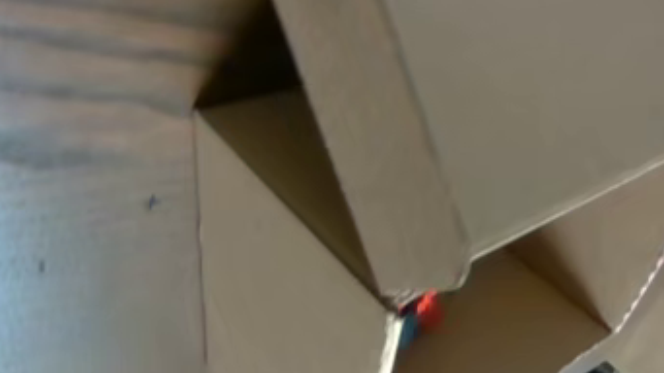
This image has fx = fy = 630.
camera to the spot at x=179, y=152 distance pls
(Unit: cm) 21.4
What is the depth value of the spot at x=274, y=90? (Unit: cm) 22.3
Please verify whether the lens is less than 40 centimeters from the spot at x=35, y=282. Yep.
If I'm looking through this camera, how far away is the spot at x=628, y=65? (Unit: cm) 20.2
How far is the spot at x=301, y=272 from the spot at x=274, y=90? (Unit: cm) 7.3
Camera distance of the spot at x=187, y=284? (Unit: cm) 25.1
